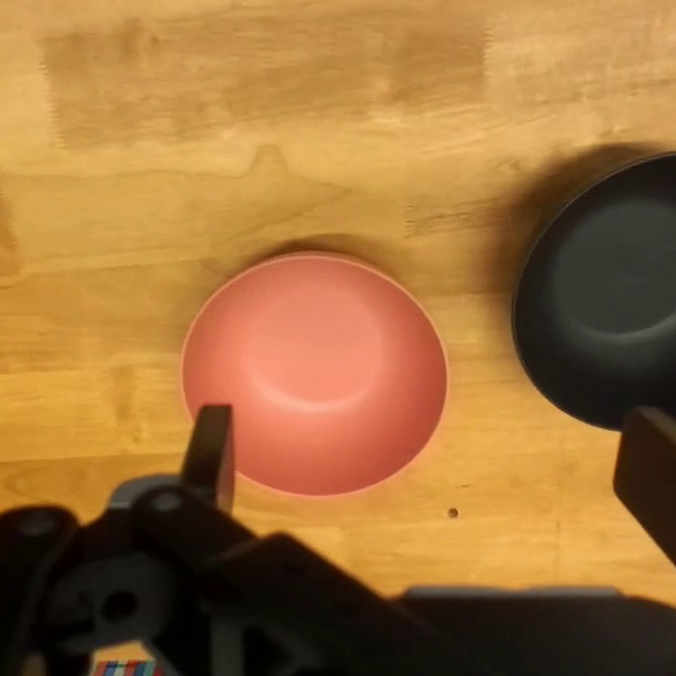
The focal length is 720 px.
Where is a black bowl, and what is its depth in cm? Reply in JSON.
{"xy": [675, 283], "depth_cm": 47.9}
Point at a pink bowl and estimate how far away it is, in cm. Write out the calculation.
Position in the image: (314, 371)
Opposite edges: (237, 275), (396, 473)
Size in the image = √((396 - 237)² + (473 - 275)²) = 254 px
Actual size ≈ 17.4 cm
Depth = focal length × actual size / size in the image = 720 × 17.4 / 254 = 49.3 cm
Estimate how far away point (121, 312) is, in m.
0.523
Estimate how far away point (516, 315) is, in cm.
44.0
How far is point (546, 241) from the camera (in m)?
0.470
